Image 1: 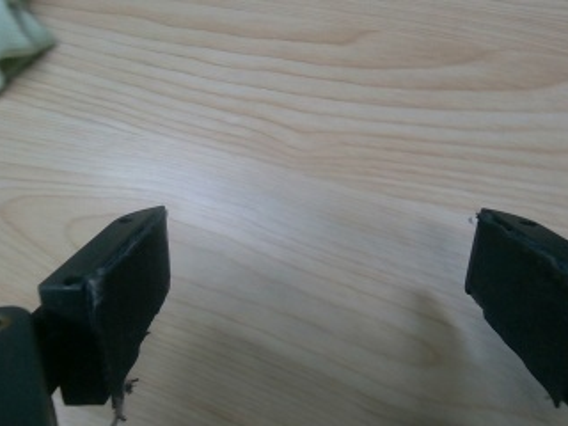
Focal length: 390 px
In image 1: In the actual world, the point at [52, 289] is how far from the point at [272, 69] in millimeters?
approximately 134 mm

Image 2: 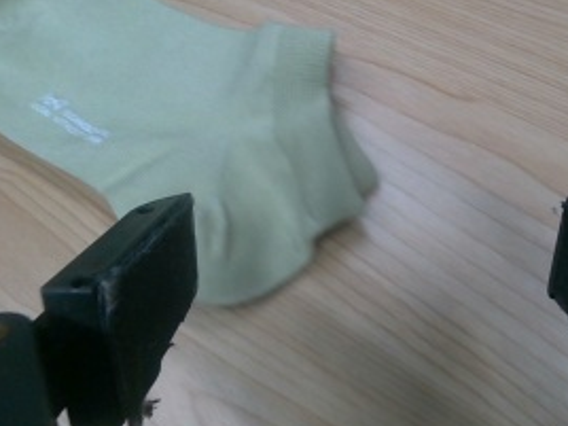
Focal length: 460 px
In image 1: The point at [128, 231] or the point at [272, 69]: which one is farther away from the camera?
the point at [272, 69]

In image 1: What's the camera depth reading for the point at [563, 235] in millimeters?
approximately 122 mm

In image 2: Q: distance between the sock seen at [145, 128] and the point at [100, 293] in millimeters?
approximately 111 mm

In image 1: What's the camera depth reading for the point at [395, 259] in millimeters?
approximately 121 mm

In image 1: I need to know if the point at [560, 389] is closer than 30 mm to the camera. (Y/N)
N

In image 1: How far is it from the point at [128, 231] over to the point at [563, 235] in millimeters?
approximately 128 mm

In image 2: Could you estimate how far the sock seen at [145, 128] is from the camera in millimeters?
approximately 166 mm

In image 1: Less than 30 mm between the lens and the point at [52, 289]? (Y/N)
N

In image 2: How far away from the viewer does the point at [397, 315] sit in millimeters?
approximately 131 mm

